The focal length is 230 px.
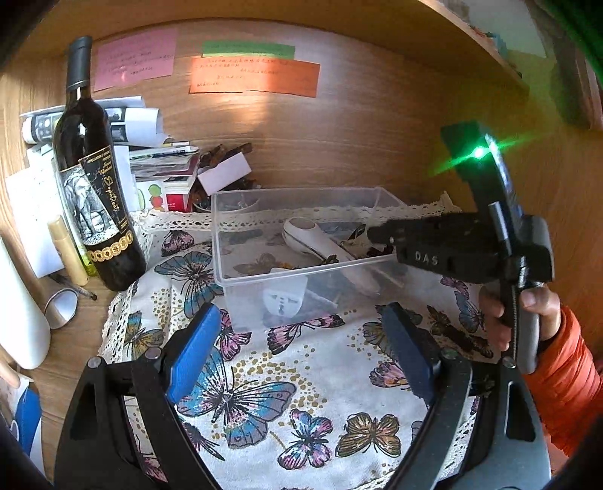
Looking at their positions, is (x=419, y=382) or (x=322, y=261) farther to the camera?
(x=322, y=261)

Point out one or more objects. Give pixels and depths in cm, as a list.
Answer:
- butterfly cloth [263,377]: 16.5 cm
- bin [225,241]: 30.0 cm

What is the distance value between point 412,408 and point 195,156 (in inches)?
14.94

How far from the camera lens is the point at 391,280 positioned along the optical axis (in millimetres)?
227

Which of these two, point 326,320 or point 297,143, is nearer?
point 326,320

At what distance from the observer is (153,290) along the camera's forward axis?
20.9cm

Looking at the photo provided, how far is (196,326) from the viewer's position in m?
0.088

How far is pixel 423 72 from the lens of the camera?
1.099 ft

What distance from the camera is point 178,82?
250 millimetres

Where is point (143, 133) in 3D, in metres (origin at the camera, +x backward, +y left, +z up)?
(-0.194, 0.179, 0.123)

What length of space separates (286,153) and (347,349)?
32.1cm

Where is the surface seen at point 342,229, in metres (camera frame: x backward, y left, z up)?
(-0.364, -0.064, 0.022)

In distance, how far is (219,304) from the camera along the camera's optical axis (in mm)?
215

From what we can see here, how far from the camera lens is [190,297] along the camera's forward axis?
21.6 centimetres

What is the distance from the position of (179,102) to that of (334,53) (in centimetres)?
26.5

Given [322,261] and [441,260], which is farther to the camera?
[322,261]

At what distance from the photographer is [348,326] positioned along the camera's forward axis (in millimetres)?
216

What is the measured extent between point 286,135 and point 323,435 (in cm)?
40.2
